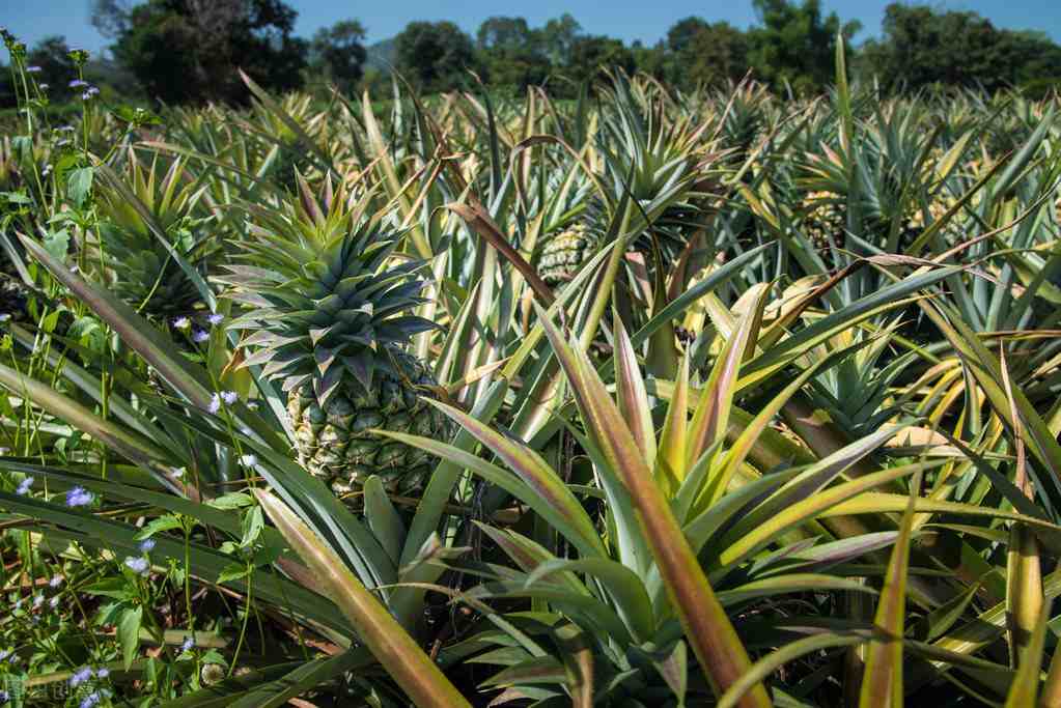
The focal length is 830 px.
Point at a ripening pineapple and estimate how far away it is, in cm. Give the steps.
Position in the image: (339, 338)
Opposite edges: (298, 176), (390, 487)
Size in pixels = sqrt((390 - 298)^2 + (487 - 176)^2) = 324 px
Real size: about 28.0 cm
Depth = focal length * real size / size in pixels = 830 * 28.0 / 324 = 71.7 cm
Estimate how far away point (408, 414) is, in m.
0.756
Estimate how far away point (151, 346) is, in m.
0.751
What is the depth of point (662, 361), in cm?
88.5
